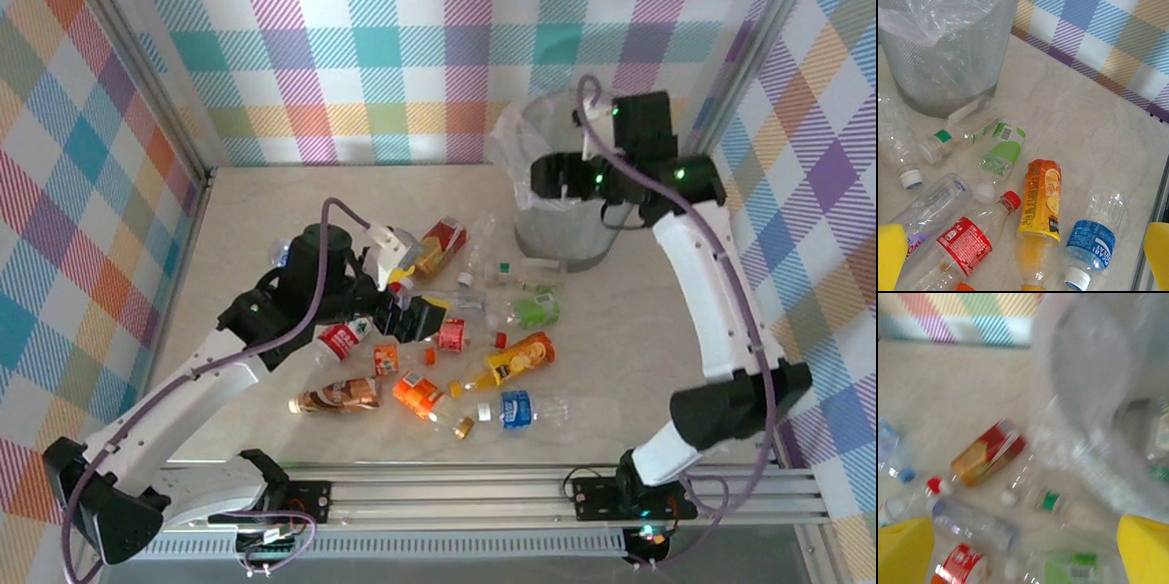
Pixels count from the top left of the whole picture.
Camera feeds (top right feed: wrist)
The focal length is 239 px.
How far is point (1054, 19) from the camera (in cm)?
69.4
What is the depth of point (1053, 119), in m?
0.540
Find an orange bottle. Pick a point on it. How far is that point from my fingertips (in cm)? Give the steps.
Where the fingertips would meet: pixel (1025, 236), depth ≈ 9.3 cm
Orange bottle: pixel (1039, 212), depth ≈ 34.0 cm
Ahead = object depth - fingertip depth = 34.0 - 9.3 = 24.7 cm
Right of the fingertips ≈ 2.2 cm
Down from the fingertips ≈ 5.9 cm
Straight-line distance = √(ahead² + right² + down²) = √(24.7² + 2.2² + 5.9²) = 25.5 cm
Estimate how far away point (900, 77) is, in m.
0.415
